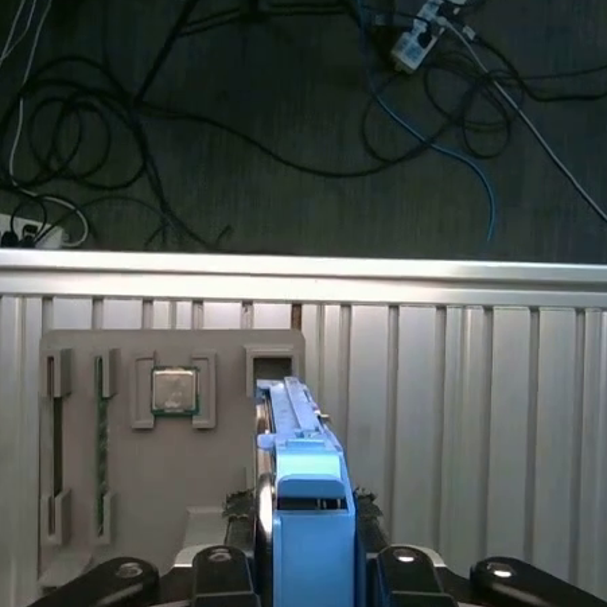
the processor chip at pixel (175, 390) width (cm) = 3.4
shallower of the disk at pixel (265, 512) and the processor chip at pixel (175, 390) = disk
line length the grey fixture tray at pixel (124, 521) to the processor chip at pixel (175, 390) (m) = 0.114
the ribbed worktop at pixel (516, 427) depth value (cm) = 44.0
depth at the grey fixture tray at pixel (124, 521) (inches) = 16.5
